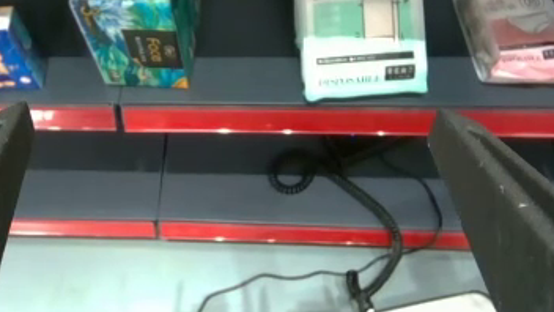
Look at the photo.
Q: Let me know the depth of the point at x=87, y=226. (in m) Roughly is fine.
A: 1.03 m
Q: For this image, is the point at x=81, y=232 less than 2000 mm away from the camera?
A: yes
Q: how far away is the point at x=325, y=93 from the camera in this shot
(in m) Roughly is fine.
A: 0.74 m
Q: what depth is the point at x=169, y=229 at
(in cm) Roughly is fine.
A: 105 cm
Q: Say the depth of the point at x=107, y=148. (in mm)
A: 1096 mm
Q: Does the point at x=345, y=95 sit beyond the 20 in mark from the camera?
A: yes
